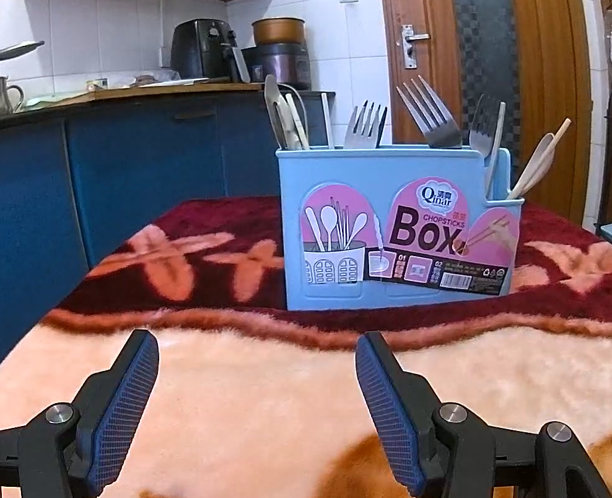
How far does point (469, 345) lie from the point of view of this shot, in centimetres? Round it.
22 centimetres
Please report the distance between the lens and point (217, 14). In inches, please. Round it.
62 inches
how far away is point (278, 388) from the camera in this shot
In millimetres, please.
195 millimetres
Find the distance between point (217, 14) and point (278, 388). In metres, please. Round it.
1.87 metres
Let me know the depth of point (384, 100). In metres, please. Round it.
1.52 metres
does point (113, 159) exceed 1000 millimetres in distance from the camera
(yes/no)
No
